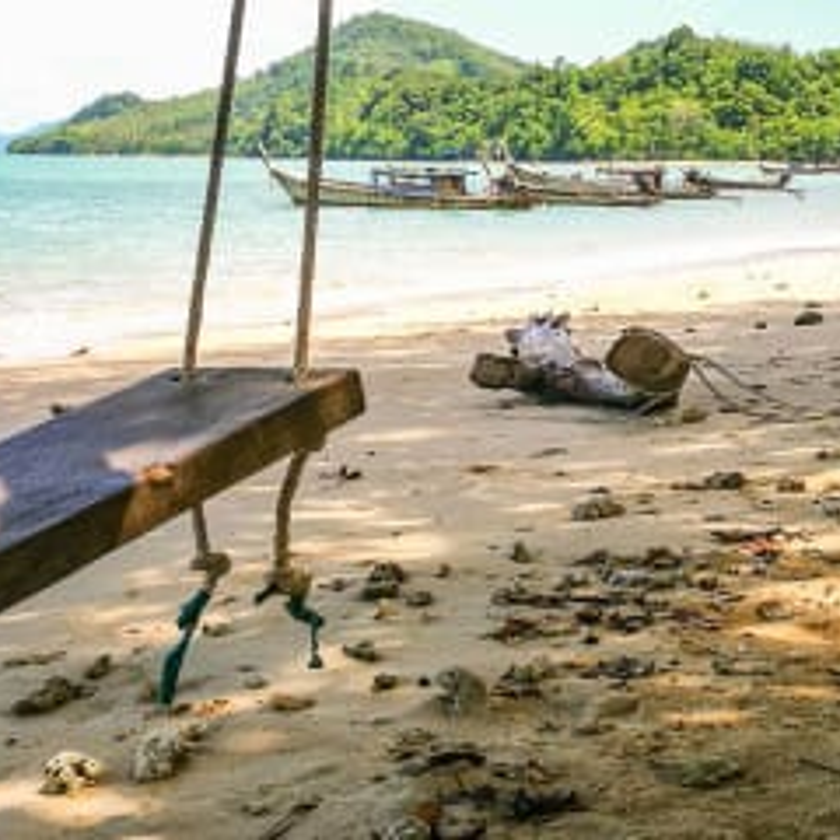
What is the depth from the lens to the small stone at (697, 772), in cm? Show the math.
Edges: (654, 772), (745, 768)
Physical size across the line of sight: about 18.1 cm
Apparent size = sqrt((745 - 654)^2 + (772 - 768)^2) = 91 px
Focal length: about 1430 px
Depth = focal length * physical size / apparent size = 1430 * 18.1 / 91 = 284.4 cm
